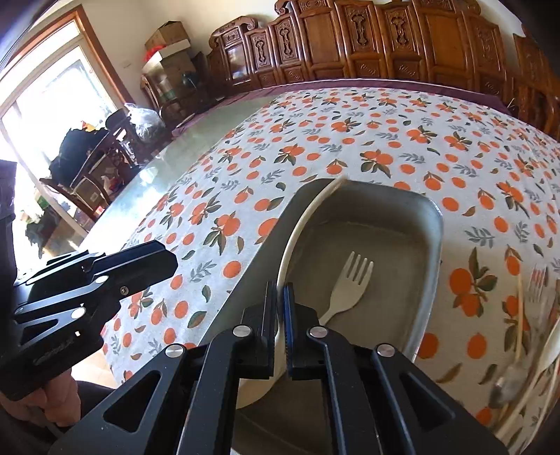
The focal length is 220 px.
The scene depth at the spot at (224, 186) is 335 millimeters.
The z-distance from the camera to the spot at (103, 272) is 87 millimeters.
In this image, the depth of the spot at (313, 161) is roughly 297 millimeters.
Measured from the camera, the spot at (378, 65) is 779 millimeters away.
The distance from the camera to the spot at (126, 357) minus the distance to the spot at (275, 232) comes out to 27 millimeters.
